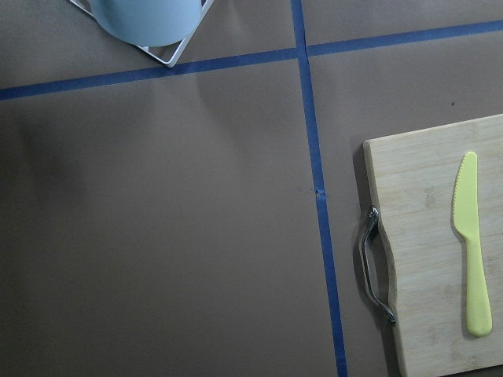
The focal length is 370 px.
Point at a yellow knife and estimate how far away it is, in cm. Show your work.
Pixel: (465, 204)
Edges: (462, 159), (478, 336)
Size in pixels = √((478 − 462)² + (336 − 159)²) = 178 px
Real size ≈ 16.1 cm
Distance = focal length × real size / size in pixels = 370 × 16.1 / 178 = 33.5 cm
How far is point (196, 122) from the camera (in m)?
0.33
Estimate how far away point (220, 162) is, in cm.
33.2
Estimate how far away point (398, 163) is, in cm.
32.3
